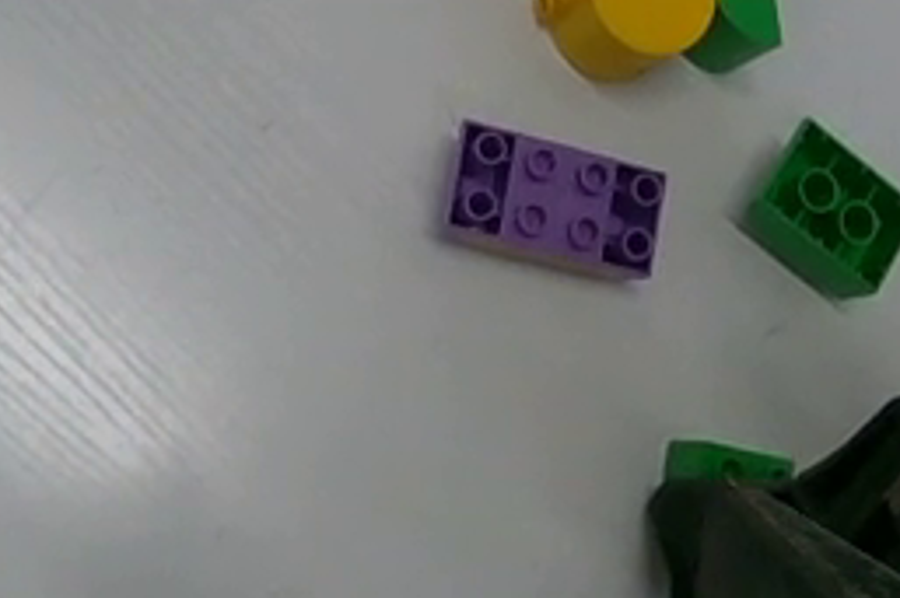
> quick one: does the glossy green brick at (828, 215) move right or left to get to the purple brick at (548, 201)?
left
> With fingers that open to 1 in, is the glossy green brick at (828, 215) narrow enough for the gripper to close around it?
no
> Is the purple brick at (548, 201) too wide for the jaws at an opening of 2 in?
no
